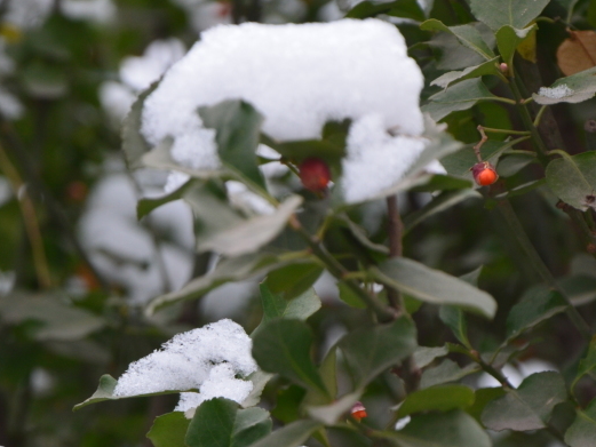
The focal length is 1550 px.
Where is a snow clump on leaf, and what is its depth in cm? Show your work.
Pixel: (300, 95)
Edge pixels: (160, 85), (418, 102)
Apparent size = sqrt((418 - 160)^2 + (102 - 85)^2) = 259 px
Physical size: about 8.5 cm
Distance from the camera = focal length * physical size / apparent size = 1550 * 8.5 / 259 = 50.9 cm
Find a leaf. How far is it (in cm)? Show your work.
Pixel: (432, 285)
Edge pixels: (370, 270), (495, 308)
Apparent size = sqrt((495 - 370)^2 + (308 - 270)^2) = 131 px
Physical size: about 4.0 cm
Distance from the camera = focal length * physical size / apparent size = 1550 * 4.0 / 131 = 47.3 cm
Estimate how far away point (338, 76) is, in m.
0.51
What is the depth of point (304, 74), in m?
0.51
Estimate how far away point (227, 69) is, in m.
0.52
